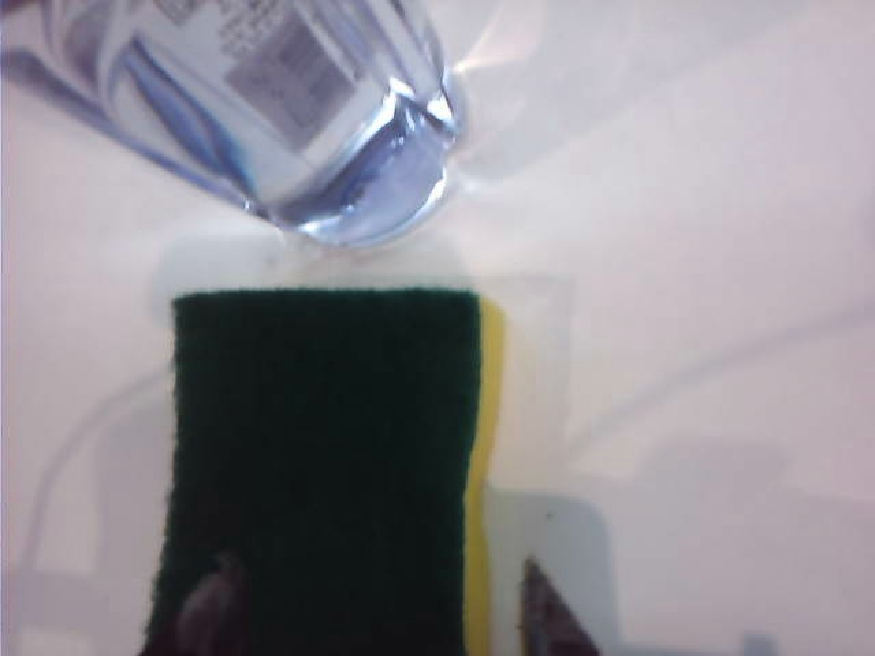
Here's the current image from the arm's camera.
Left/right offset of the sponge at (330, 466) with respect to the end effector? [inches]
Left by 0.7 inches.
Left/right offset of the bottle at (316, 123) with respect to the end effector? [inches]
Left by 0.6 inches.
How far ahead of your fingertips is the bottle at (316, 123), counting only the way the gripper faces?
1: 1.1 inches
2: 2.0 inches
2
I need the approach-axis distance from the fingertips to the sponge at (330, 466).
1: 1.6 inches
2: 3.0 inches
1
